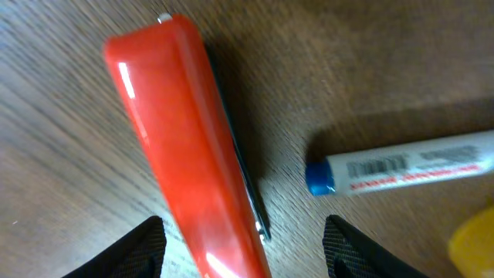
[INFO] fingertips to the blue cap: 3cm
